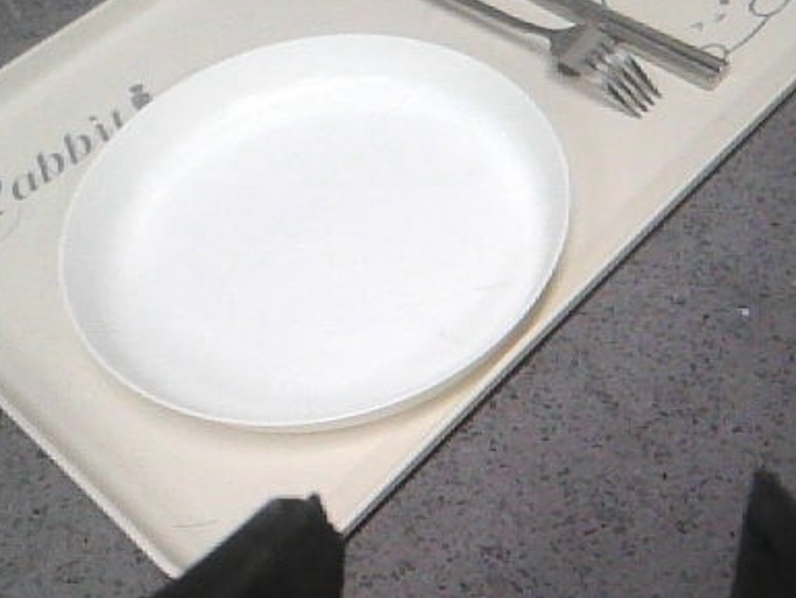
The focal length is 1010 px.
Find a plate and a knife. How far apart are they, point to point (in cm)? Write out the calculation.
Plate: at (321, 228), depth ≈ 38.5 cm
Knife: at (697, 65), depth ≈ 42.1 cm
Offset across the image ≈ 16.5 cm
Depth offset = 42.1 − 38.5 = 3.6 cm
Total distance = √(offset across the image² + depth offset²) = √(16.5² + 3.6²) = 16.9 cm
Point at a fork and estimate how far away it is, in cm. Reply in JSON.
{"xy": [584, 52], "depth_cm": 42.4}
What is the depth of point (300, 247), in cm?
38.1
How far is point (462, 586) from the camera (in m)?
0.31
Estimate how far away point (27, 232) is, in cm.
39.6
